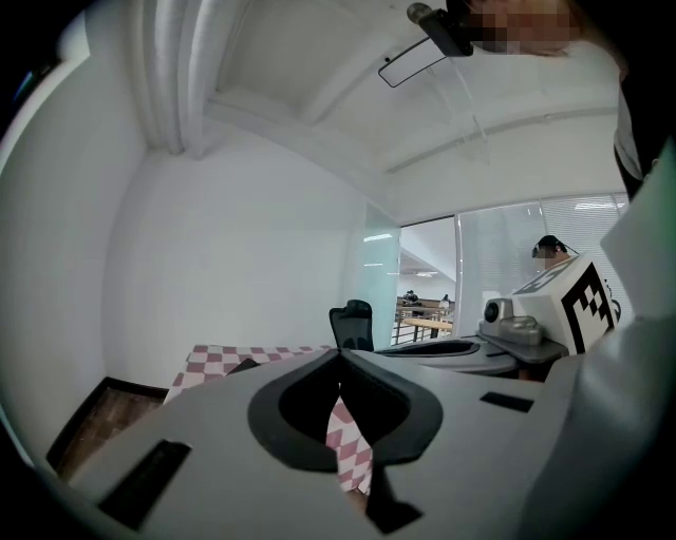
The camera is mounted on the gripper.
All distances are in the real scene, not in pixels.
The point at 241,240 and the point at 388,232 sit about 190 cm from each other.
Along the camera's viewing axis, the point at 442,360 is 9 cm out.
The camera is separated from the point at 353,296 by 187 cm.
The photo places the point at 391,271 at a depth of 228 cm.
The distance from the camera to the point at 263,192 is 128 cm.
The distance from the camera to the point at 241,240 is 118 cm.
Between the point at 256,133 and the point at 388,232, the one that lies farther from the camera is the point at 388,232.
